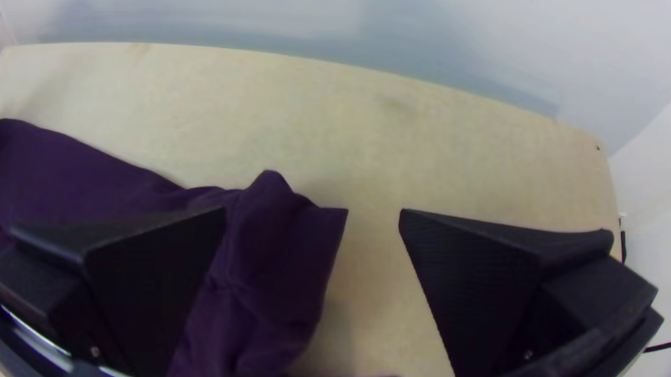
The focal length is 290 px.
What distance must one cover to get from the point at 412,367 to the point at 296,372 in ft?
0.257

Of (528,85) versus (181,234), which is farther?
(528,85)

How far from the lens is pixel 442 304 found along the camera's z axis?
0.271 ft

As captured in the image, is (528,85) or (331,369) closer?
(331,369)

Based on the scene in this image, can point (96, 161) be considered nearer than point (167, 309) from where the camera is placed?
No

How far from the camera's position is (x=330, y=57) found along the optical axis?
39.2 centimetres

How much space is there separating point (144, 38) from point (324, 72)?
406mm

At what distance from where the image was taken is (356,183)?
21.6 centimetres

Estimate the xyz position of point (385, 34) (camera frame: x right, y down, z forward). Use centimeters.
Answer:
(7.1, -20.2, 33.9)

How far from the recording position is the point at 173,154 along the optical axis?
0.693 ft

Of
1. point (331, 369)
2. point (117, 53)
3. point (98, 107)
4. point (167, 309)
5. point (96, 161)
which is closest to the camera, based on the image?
point (167, 309)

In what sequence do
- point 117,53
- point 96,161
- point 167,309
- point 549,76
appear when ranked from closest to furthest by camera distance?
1. point 167,309
2. point 96,161
3. point 117,53
4. point 549,76

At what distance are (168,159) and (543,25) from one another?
1.504 ft

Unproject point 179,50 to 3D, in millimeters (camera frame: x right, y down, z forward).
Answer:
(-172, -148, 256)

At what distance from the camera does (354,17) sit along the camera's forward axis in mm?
322

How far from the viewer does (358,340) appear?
6.88 inches

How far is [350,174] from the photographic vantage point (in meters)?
0.218

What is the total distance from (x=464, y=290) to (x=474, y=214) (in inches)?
6.36

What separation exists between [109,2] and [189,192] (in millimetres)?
457

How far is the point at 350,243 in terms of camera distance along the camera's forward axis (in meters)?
0.199

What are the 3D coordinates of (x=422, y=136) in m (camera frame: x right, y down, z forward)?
(0.076, -0.043, 0.236)

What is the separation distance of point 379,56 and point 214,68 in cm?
23.6

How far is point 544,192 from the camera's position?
0.741ft
